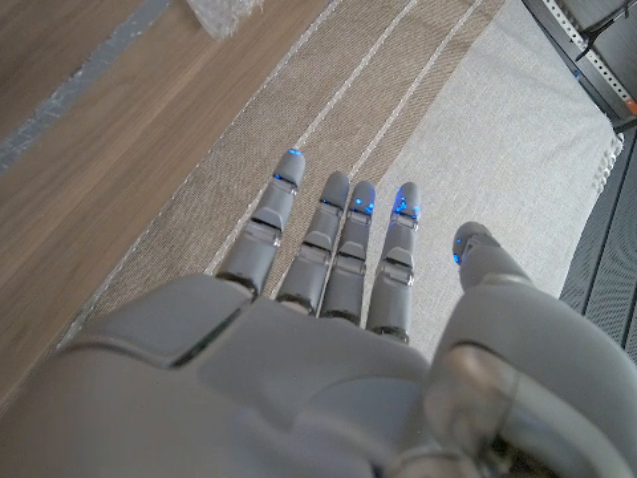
<question>Depth reading at point [121, 167] in cm? Return JSON.</question>
<answer>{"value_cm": 34.6}</answer>
<question>Estimate how far from the lens point [76, 61] is. [cm] Return JSON.</question>
<answer>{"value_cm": 23.2}</answer>
<question>Compare the depth of point [398, 161] and point [133, 41]; which is closer to the camera? Return JSON.</question>
<answer>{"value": "point [133, 41]"}</answer>
<question>How far does the camera sit from point [125, 92] in cm? Return JSON.</question>
<answer>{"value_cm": 28.7}</answer>
<question>Compute the norm of the vector from point [398, 161] to point [275, 114]. [cm] Return JSON.</question>
<answer>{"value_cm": 25.4}</answer>
<question>Please compare point [275, 114] and point [202, 35] and say which is nearer to the camera. Return JSON.</question>
<answer>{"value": "point [202, 35]"}</answer>
